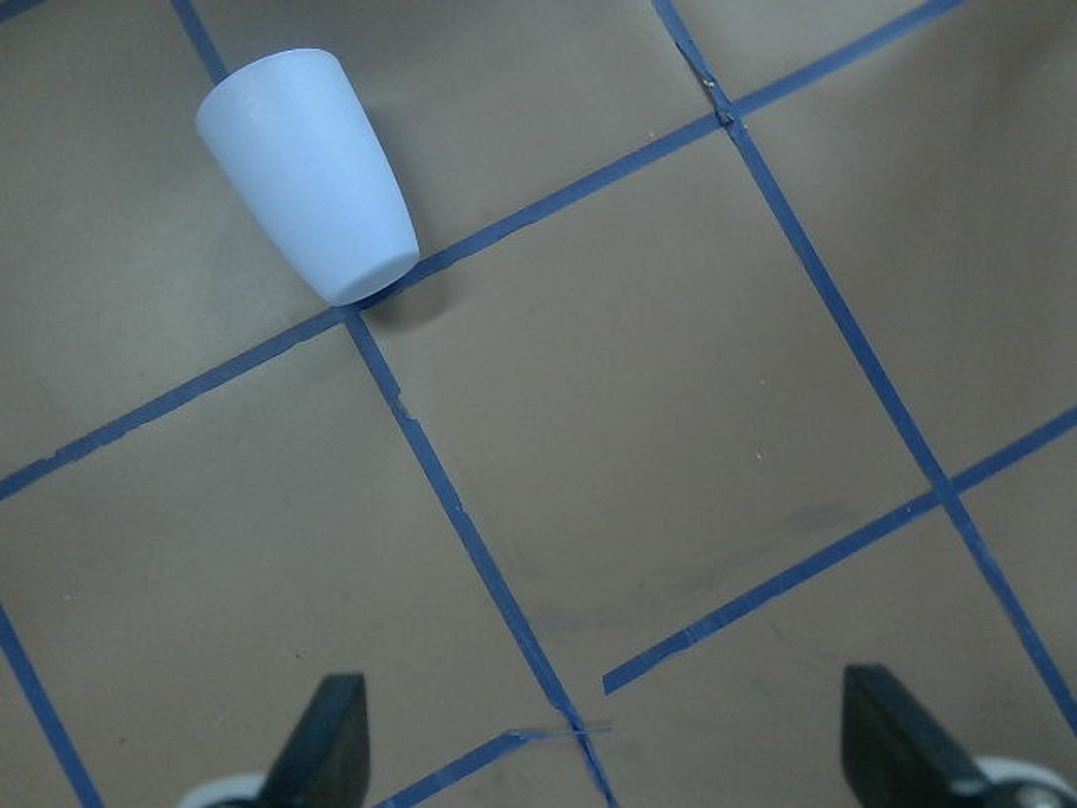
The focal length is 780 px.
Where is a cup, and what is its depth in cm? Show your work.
Location: (286, 127)
Edge pixels: (253, 211), (377, 140)
Apparent size = √((377 − 253)² + (211 − 140)²) = 143 px
Actual size ≈ 6.9 cm
Distance = focal length × actual size ÷ apparent size = 780 × 6.9 ÷ 143 = 37.6 cm
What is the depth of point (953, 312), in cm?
43.6
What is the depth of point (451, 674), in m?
0.415
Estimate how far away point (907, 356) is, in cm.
43.4
